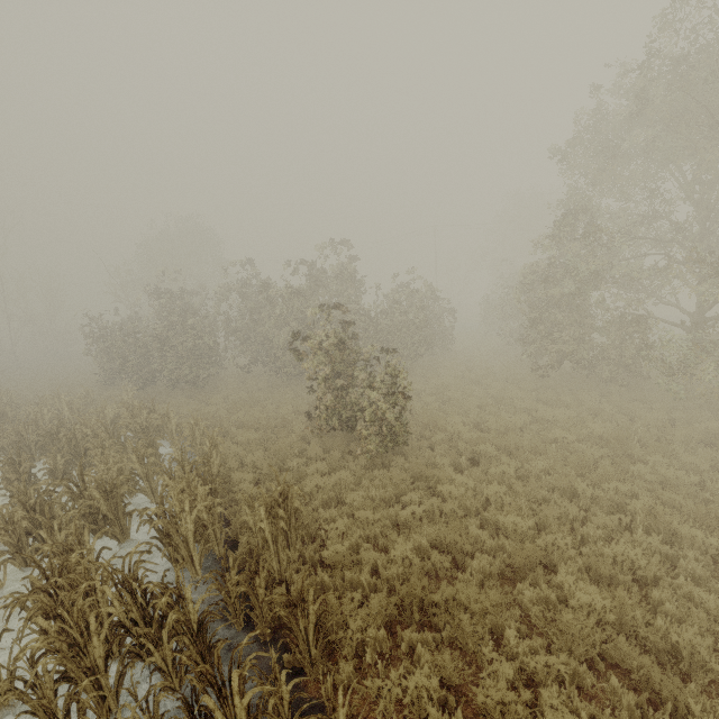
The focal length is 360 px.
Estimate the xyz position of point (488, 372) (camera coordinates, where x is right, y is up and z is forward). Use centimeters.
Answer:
(641, -64, 1792)

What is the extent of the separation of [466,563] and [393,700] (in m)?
2.55

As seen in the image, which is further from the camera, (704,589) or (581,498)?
(581,498)

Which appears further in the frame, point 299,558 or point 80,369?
point 80,369

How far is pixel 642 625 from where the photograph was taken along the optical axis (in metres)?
4.92

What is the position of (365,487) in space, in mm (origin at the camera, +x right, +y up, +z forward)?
(152, -3145, 8867)

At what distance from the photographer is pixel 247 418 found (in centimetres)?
1417

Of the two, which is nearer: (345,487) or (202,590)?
(202,590)

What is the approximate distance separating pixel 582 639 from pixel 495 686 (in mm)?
1476

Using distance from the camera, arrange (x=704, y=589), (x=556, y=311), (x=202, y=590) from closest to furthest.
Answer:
(x=704, y=589)
(x=202, y=590)
(x=556, y=311)

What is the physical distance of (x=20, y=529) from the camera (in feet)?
24.5

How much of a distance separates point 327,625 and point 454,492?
4.03 m

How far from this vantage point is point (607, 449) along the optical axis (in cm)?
965

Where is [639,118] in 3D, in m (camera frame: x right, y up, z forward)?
(9.75, 8.38, 12.51)

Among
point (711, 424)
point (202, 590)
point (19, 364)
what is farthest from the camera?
point (19, 364)

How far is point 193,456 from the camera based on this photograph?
12328mm

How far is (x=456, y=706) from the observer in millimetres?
4367

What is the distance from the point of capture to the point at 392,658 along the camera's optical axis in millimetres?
4988

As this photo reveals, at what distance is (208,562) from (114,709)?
8.57ft

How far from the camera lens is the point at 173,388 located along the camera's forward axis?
20.5 m

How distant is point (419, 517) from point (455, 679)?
3085 mm
